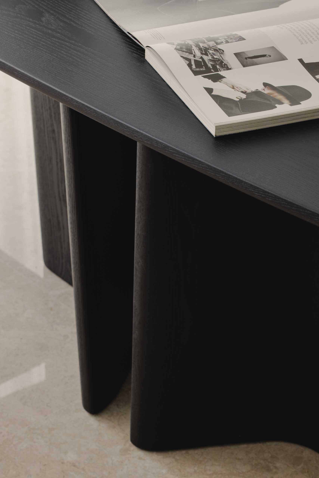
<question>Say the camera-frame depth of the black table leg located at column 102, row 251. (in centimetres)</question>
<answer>approx. 96.0 centimeters</answer>
